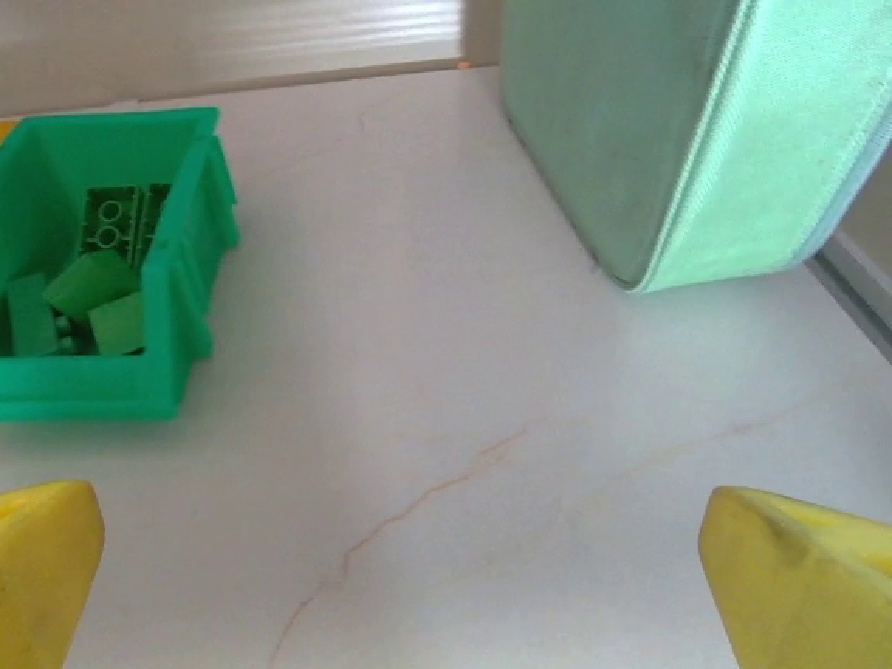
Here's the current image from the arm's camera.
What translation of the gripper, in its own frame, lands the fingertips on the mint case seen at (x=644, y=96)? 0.115 m to the right / 0.028 m up / 0.231 m forward
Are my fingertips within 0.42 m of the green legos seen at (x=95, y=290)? yep
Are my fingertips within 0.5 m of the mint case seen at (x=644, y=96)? yep
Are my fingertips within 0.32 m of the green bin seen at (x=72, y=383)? yep
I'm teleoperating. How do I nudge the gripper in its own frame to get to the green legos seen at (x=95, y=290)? 0.154 m to the left / 0.062 m down / 0.204 m forward
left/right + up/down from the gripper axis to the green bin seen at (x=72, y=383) 0.143 m to the left / 0.080 m down
